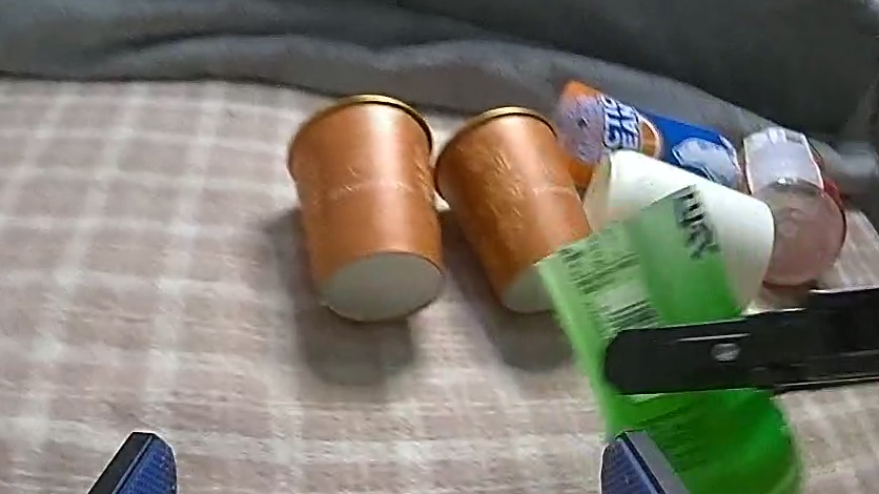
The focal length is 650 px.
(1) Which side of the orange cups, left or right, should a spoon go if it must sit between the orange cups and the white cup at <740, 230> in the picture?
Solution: Right.
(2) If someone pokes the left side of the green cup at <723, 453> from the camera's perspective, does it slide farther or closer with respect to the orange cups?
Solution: Farther.
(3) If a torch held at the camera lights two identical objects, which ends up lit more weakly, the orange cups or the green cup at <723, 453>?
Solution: The orange cups.
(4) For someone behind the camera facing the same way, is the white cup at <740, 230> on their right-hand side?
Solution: Yes.
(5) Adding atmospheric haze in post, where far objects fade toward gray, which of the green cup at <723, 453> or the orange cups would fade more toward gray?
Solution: The orange cups.
